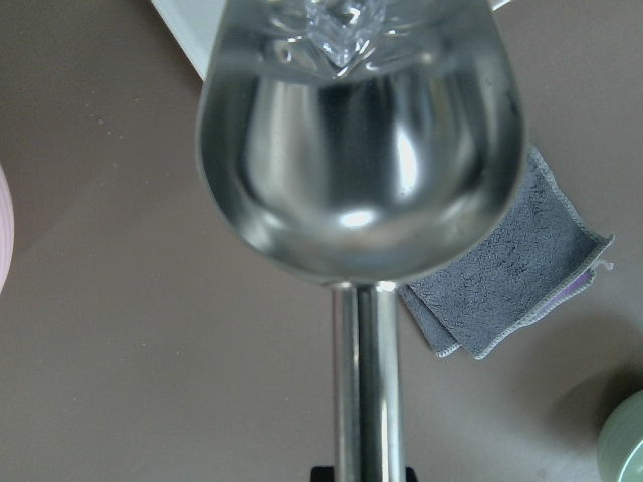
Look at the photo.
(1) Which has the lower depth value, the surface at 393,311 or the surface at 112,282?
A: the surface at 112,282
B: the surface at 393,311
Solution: B
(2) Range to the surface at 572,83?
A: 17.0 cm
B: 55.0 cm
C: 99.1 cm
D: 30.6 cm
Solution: D
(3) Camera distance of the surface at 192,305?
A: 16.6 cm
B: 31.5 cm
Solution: B
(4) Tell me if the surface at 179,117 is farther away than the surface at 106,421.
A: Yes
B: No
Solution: B
